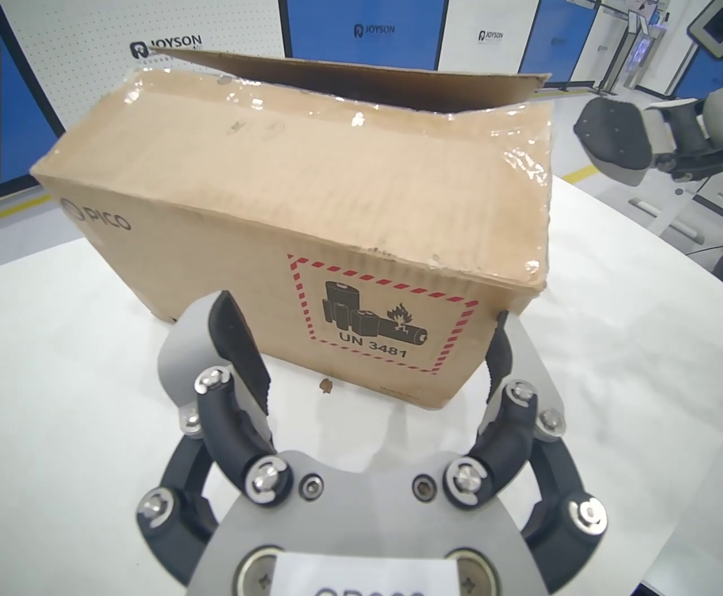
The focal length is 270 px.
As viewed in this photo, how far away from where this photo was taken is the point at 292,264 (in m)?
0.145

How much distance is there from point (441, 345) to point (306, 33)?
250.4 cm

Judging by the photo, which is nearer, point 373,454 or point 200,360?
point 200,360

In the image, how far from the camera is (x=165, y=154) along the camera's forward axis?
15.1 cm

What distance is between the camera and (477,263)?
4.72 inches

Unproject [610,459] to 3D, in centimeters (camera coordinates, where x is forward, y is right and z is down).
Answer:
(21.2, 20.4, 13.8)

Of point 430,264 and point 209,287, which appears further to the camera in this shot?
point 209,287

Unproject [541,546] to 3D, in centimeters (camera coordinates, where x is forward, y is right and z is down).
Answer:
(6.4, 4.4, 6.4)

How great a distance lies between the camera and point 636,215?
1.558 meters

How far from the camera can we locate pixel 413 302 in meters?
0.143

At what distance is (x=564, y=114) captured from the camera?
2832 millimetres

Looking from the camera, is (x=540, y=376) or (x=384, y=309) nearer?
(x=540, y=376)

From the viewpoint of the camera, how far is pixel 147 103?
0.175 meters

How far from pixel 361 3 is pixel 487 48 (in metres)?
1.509

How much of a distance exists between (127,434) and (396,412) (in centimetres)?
21.9

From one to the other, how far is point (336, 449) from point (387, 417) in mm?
47

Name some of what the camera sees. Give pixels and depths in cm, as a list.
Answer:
- box (225, 236): 14.2 cm

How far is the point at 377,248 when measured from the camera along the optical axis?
0.123 m
